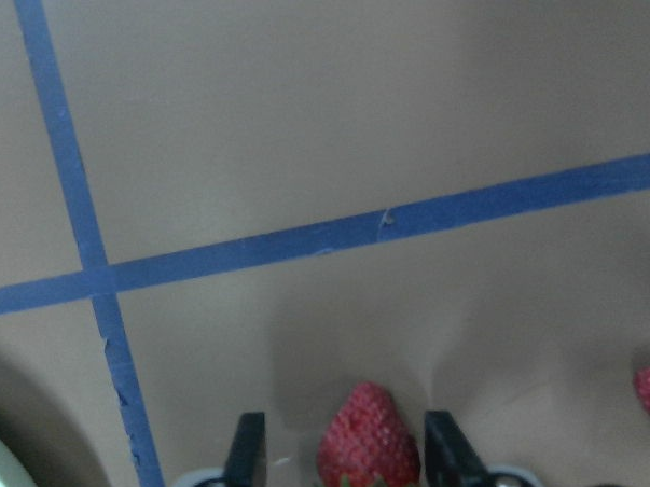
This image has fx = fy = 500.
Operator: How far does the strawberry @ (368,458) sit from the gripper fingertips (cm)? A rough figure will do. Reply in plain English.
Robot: From the end effector fingertips to the strawberry @ (368,458) it is 2 centimeters.
